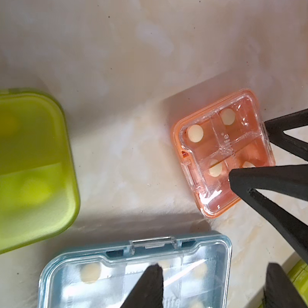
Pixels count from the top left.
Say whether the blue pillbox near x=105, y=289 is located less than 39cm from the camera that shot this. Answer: yep
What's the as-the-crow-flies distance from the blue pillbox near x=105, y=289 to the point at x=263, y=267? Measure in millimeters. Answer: 139mm
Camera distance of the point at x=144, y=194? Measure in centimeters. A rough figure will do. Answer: 18cm
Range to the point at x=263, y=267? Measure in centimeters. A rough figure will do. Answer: 22cm
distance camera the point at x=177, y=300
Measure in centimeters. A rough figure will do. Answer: 17cm
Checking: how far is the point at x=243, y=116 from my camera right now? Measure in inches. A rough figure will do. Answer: 7in
